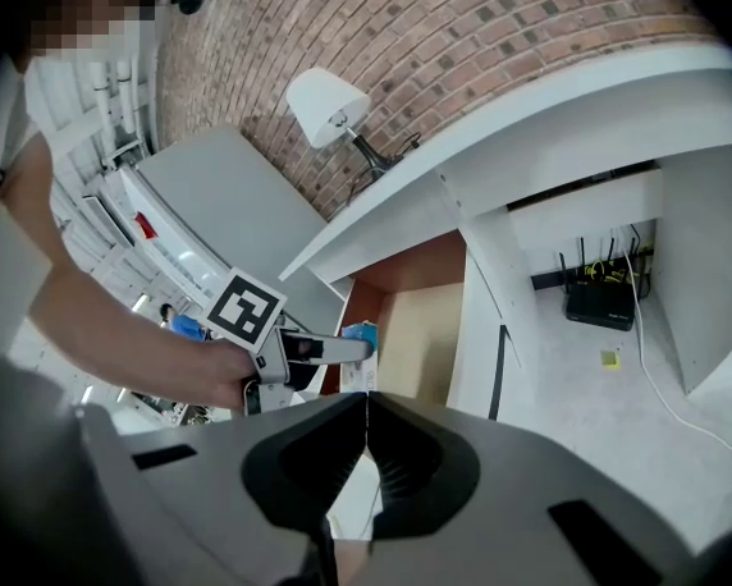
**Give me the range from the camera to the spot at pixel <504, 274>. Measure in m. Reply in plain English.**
From where the picture was taken, the spot at pixel <504, 274> is about 0.281 m away.

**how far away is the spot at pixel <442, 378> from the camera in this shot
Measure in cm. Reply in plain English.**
Looking through the camera, the spot at pixel <442, 378> is about 28.8 cm away.

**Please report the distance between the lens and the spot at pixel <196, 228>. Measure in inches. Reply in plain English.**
In camera coordinates, the spot at pixel <196, 228> has a depth of 22.3 in.

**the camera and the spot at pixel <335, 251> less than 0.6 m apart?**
yes

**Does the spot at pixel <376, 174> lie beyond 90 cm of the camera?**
no

